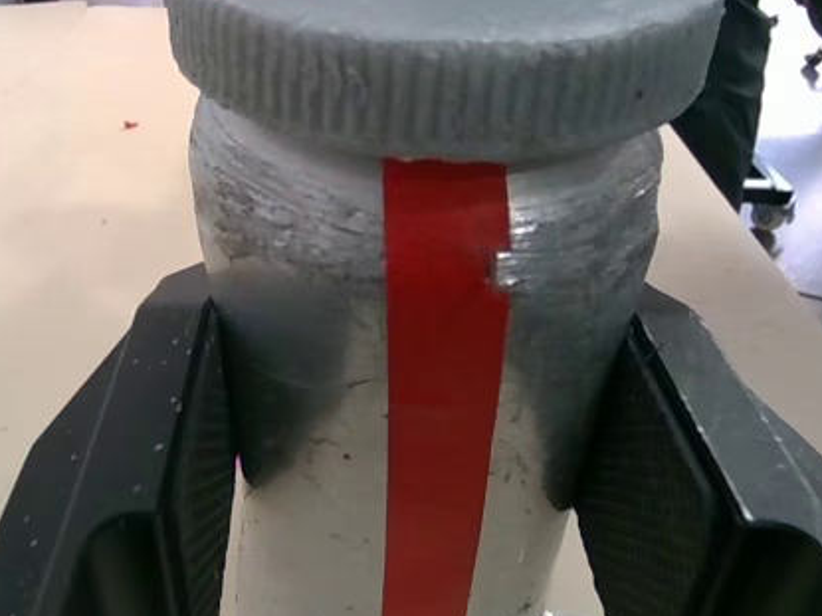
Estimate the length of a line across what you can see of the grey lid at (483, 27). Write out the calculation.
Physical size: about 4.5 cm
Edges: (172, 16), (714, 36)
Apparent size = sqrt((714 - 172)^2 + (36 - 16)^2) = 542 px
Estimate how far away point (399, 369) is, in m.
0.065
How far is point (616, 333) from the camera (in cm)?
7.2
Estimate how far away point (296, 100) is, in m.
0.059
